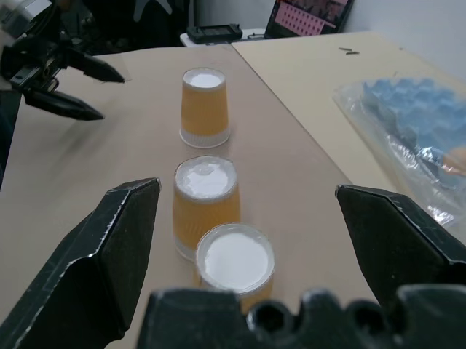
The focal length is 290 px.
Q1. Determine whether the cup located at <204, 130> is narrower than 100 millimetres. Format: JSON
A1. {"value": true}

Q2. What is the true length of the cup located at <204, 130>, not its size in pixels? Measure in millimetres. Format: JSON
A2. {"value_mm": 103}

